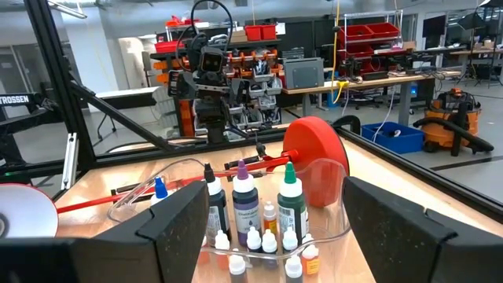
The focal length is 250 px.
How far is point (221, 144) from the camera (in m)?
0.76
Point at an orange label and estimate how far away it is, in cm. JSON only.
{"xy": [313, 263], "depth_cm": 29.8}
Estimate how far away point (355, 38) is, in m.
4.89
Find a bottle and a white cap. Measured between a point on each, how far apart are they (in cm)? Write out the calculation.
Bottle: at (245, 192), depth ≈ 33.1 cm
White cap: at (254, 240), depth ≈ 31.3 cm
Difference across the image ≈ 5.7 cm
Depth difference = 33.1 − 31.3 = 1.8 cm
Distance = √(difference across the image² + depth difference²) = √(5.7² + 1.8²) = 6.0 cm
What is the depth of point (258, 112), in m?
2.62
